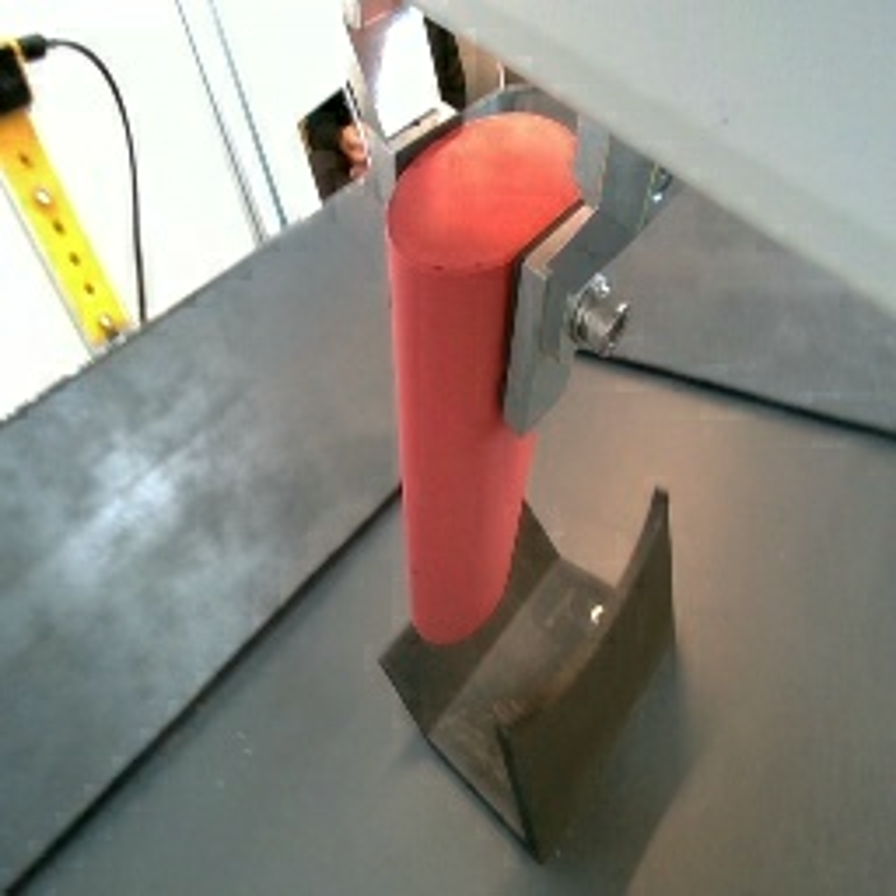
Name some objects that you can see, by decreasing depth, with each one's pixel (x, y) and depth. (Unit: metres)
yellow perforated bar: [96, 309], 0.456 m
dark metal bracket: [533, 705], 0.222 m

